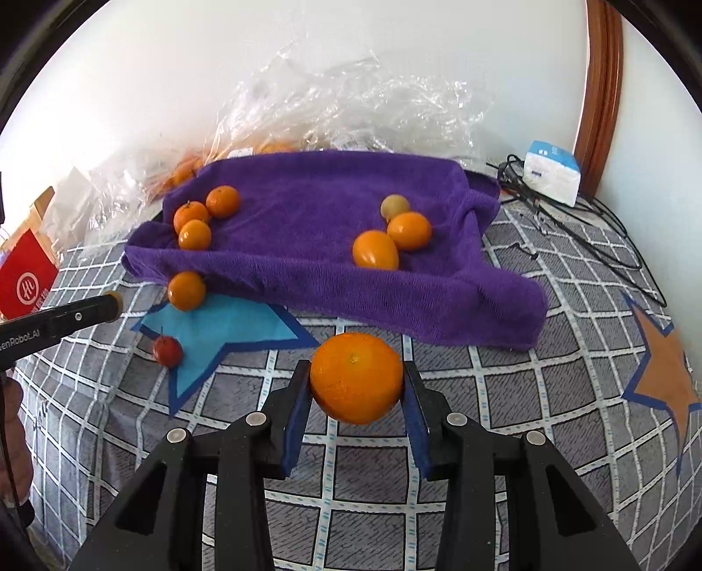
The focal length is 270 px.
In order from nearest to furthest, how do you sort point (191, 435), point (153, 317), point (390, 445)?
point (191, 435), point (390, 445), point (153, 317)

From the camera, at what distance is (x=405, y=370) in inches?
4.25

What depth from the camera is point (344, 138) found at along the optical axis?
31.6cm

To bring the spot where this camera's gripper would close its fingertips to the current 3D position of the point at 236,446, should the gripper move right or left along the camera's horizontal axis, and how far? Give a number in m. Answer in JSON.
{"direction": "left", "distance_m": 0.035}

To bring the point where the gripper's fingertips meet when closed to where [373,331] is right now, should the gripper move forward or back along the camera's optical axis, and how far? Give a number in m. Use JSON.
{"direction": "forward", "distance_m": 0.043}

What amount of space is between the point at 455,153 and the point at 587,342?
314 millimetres

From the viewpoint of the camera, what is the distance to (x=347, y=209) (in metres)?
0.258

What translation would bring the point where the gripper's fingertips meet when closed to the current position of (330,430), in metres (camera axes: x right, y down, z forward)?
(-0.015, 0.033, 0.003)

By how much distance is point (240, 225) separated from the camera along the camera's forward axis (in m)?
0.254

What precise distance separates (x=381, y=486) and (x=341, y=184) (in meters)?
0.295

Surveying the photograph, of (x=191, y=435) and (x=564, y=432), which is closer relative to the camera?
(x=191, y=435)

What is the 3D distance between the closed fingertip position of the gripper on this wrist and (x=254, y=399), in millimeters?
67

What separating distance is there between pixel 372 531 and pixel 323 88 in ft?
1.616

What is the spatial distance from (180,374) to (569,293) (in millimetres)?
310

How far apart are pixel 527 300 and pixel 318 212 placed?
0.202 m

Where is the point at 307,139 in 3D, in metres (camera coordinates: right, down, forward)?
(-0.073, -0.240, 0.351)

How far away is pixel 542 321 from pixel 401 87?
0.339 meters

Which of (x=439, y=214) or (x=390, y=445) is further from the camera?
(x=439, y=214)

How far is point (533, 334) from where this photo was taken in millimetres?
149

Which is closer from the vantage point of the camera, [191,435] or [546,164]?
[191,435]

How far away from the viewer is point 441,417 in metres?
0.079

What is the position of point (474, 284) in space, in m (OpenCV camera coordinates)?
(0.068, -0.008, 0.146)

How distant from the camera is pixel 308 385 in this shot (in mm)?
102

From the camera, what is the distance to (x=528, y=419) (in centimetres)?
12.3

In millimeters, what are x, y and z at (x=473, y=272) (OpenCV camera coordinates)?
(70, -16, 151)

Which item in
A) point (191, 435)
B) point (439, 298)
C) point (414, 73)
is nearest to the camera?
point (191, 435)

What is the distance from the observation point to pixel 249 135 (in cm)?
35.3
